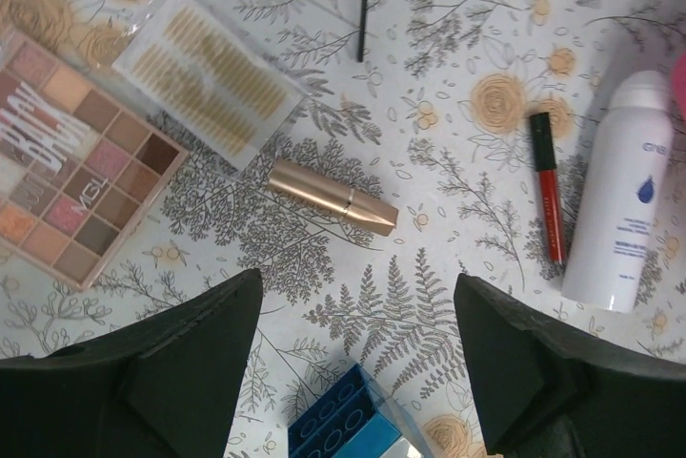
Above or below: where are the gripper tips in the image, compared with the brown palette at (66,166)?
below

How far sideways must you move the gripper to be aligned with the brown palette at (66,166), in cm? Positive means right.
-16.4

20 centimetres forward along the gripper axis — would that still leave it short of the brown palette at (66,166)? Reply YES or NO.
NO

